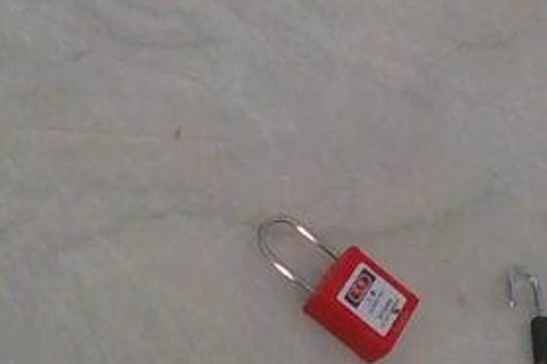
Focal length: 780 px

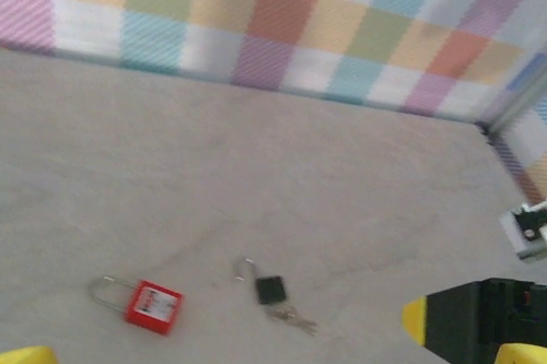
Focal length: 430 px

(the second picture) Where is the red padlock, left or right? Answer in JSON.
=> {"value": "left"}
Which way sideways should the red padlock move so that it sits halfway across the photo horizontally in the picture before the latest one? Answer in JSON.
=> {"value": "left"}
